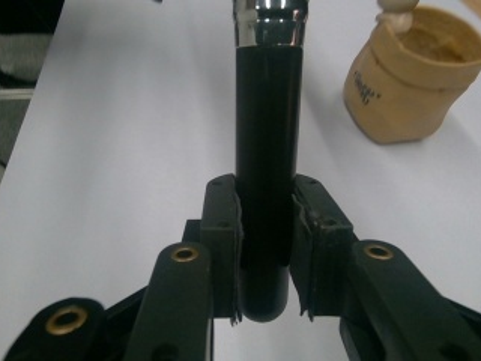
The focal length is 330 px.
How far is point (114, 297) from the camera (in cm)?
18.0
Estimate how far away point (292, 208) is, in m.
0.092
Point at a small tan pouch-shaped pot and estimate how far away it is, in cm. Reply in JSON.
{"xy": [415, 68], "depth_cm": 20.8}
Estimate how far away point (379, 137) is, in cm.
25.8
